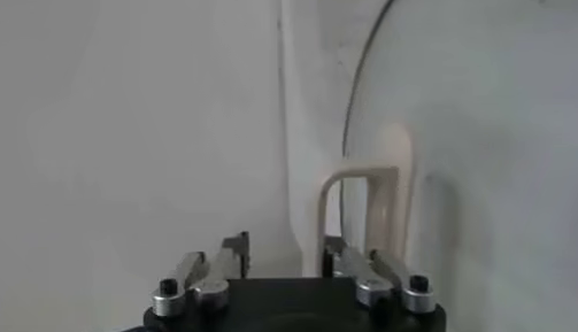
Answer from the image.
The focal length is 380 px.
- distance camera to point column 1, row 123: 52.5 centimeters
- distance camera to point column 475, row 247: 18.9 centimeters
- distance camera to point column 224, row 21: 55.5 centimeters
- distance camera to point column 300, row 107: 49.7 centimeters
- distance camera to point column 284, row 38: 55.2 centimeters
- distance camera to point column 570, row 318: 14.5 centimeters
